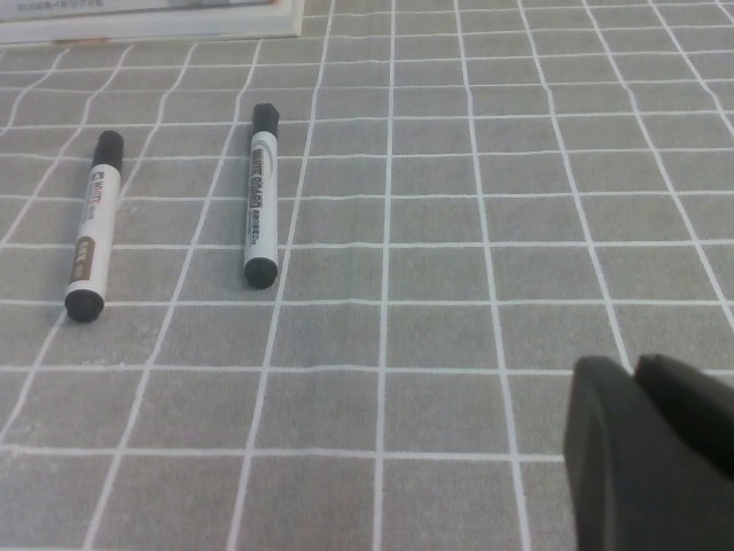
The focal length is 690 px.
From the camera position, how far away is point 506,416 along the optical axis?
26.1cm

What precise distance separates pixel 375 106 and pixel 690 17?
25.5cm

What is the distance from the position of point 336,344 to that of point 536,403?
8.4cm

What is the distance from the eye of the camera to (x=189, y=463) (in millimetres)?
254

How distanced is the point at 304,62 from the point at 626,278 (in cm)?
28.1

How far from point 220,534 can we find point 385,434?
6.7 centimetres

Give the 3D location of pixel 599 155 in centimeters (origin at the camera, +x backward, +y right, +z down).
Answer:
(-38.4, 13.3, -7.1)

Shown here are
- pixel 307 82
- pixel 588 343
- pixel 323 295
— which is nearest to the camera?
pixel 588 343

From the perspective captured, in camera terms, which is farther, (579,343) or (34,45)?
(34,45)

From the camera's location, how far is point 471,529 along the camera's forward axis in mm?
229

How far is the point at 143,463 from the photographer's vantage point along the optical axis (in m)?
0.255

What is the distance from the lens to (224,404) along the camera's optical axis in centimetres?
27.2

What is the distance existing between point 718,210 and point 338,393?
0.213 meters

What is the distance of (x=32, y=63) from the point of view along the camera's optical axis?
50.8 centimetres

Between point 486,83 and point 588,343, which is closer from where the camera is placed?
point 588,343

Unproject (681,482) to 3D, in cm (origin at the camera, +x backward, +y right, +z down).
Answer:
(-8.0, 3.7, 2.3)

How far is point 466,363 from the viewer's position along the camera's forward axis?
280 mm

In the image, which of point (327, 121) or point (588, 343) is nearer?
point (588, 343)

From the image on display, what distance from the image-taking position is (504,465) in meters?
0.246

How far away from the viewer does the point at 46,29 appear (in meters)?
0.531

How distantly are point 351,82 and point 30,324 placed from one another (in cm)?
25.8

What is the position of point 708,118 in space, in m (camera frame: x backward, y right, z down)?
(-0.405, 0.203, -0.096)

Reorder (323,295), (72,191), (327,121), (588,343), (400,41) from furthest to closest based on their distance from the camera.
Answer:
1. (400,41)
2. (327,121)
3. (72,191)
4. (323,295)
5. (588,343)
